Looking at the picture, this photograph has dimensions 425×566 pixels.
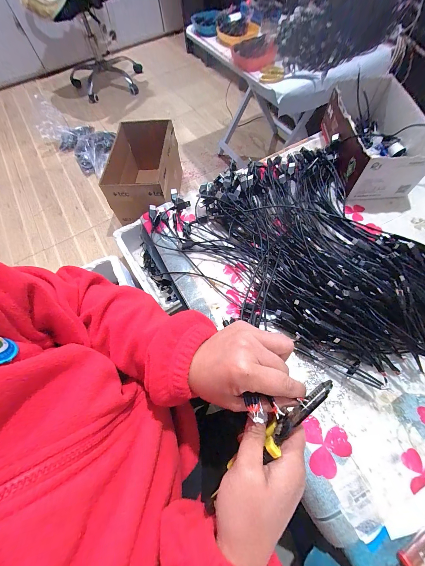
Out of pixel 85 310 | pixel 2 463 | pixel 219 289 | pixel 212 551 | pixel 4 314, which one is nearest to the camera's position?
pixel 2 463

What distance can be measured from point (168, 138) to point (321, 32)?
69.3cm

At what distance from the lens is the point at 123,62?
5.524ft

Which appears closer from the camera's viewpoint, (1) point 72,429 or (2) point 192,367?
(1) point 72,429

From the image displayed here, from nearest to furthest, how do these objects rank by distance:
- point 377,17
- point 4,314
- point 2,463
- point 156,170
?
point 2,463 → point 4,314 → point 377,17 → point 156,170

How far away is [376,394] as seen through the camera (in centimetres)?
31.9

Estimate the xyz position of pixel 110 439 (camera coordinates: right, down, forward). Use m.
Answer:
(-0.094, 0.144, 0.212)

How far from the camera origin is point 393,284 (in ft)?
1.031

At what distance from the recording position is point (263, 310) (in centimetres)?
37.2

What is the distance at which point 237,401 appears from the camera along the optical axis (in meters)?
0.216

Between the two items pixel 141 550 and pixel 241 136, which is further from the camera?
pixel 241 136

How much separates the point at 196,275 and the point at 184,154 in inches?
47.20

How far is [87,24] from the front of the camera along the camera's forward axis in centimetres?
155.6

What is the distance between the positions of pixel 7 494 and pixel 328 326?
0.350m

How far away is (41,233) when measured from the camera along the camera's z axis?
124.6 cm

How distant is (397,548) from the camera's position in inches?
10.05

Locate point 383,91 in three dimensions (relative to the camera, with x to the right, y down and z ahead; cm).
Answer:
(37.6, -42.1, 50.5)

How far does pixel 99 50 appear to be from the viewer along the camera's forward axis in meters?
1.709

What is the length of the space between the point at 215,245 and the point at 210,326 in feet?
0.621

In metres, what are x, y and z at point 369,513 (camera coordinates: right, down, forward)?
(0.182, 0.268, 0.267)

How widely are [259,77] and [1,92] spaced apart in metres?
2.172

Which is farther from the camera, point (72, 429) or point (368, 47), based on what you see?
point (368, 47)

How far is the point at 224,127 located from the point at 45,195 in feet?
3.651
